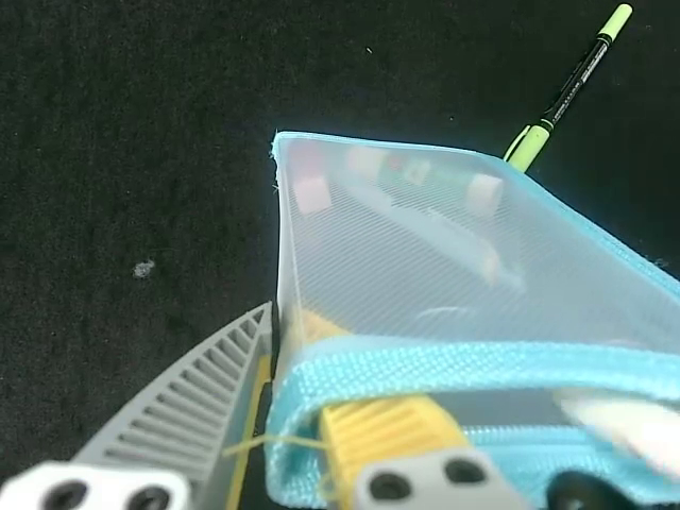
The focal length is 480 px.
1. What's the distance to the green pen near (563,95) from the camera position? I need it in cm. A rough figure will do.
38 centimetres
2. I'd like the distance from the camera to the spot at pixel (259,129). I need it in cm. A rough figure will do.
34 centimetres
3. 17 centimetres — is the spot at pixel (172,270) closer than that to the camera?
No
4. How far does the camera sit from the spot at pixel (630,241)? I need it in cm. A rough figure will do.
36 centimetres
